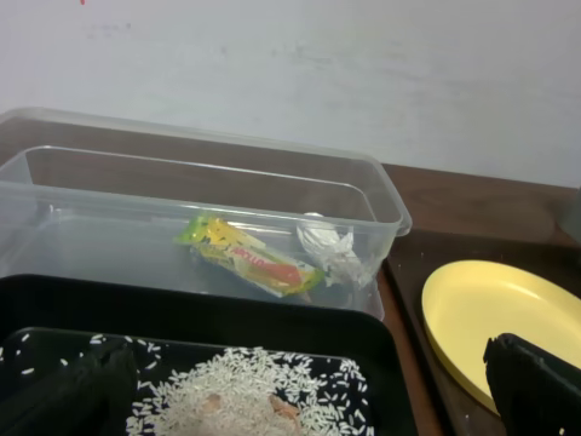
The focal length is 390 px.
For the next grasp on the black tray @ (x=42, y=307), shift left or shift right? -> Left, judging by the image.
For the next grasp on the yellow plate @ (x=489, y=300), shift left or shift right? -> Right, judging by the image.
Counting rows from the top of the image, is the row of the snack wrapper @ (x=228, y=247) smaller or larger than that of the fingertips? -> The row number is smaller for the snack wrapper @ (x=228, y=247).
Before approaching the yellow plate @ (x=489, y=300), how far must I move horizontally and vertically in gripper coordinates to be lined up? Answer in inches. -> Go 6.9 inches right and 6.5 inches down.
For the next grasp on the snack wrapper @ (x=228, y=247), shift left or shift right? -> Left, judging by the image.
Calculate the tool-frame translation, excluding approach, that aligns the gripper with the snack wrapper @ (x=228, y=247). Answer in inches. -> You'd move 2.1 inches left and 2.5 inches down.
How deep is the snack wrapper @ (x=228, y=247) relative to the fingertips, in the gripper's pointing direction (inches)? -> About 6.4 inches.
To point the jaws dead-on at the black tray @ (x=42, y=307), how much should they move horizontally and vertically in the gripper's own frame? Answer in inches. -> You'd move 7.0 inches left and 3.8 inches down.
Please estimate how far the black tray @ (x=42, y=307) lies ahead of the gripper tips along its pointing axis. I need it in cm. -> Estimated 13.7 centimeters.
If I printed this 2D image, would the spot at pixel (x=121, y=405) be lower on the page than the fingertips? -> Yes.
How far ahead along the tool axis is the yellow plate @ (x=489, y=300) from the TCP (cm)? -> 23.5 centimeters forward.
